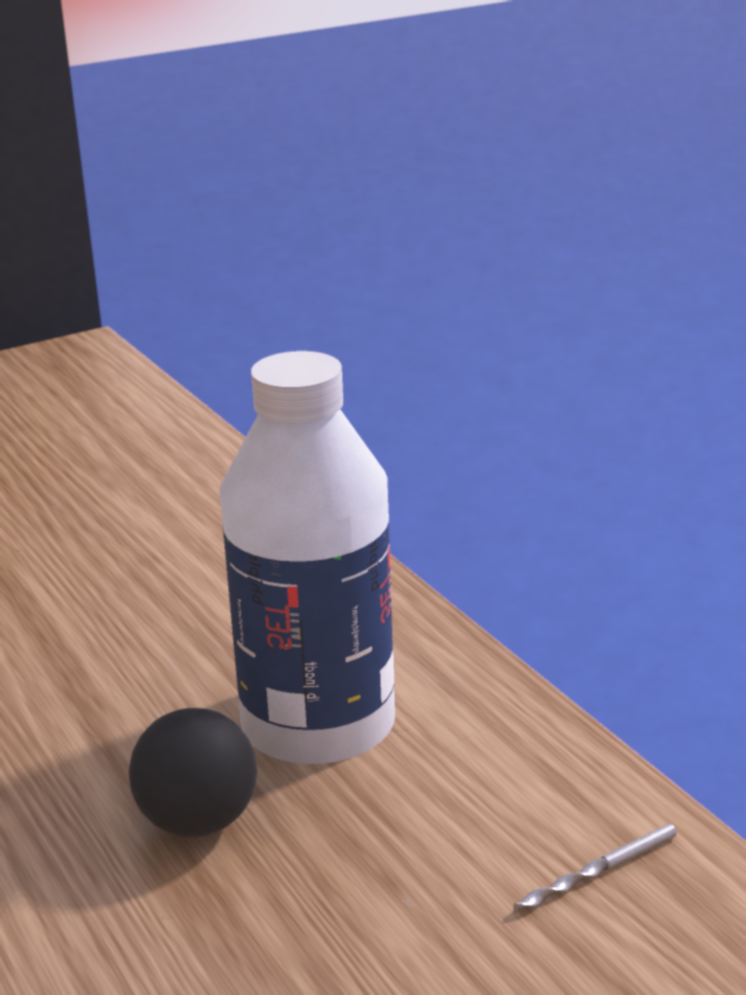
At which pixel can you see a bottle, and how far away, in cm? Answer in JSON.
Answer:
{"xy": [308, 569], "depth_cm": 51.4}

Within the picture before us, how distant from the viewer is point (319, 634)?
0.526 m

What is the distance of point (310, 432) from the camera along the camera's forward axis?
0.507m

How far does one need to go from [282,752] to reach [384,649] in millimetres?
53

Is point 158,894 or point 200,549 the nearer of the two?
point 158,894

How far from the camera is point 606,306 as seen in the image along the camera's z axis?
292.4 cm

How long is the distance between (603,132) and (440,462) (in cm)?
196.8

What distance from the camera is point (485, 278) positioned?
3085 millimetres

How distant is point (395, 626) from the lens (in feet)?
2.068

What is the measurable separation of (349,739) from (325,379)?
134 mm

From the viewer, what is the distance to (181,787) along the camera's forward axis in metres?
0.494

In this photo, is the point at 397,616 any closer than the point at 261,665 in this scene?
No

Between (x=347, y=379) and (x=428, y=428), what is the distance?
0.246 m

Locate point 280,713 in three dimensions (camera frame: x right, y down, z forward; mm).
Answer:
(-33, 77, 544)

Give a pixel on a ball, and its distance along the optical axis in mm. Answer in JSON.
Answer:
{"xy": [192, 771], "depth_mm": 494}

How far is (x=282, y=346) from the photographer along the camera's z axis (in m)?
2.803

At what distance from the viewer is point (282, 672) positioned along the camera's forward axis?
0.535 metres

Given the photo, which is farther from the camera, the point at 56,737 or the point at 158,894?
the point at 56,737

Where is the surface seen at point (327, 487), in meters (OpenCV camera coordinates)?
(-0.015, -0.003, 0.507)
